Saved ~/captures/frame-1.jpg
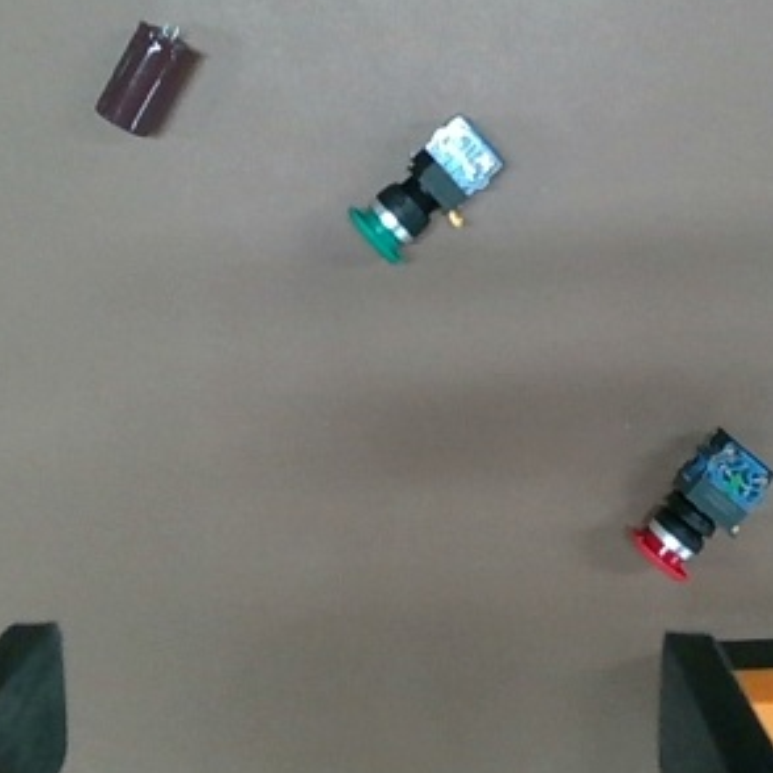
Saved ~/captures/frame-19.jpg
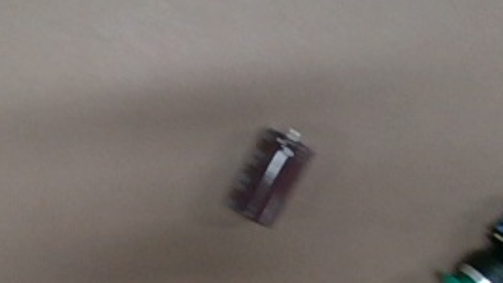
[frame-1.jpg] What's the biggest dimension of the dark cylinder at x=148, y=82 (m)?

The overall length of the dark cylinder at x=148, y=82 works out to 0.056 metres.

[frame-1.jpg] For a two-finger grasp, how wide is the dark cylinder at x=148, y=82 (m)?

For the dark cylinder at x=148, y=82, the width is 0.034 metres.

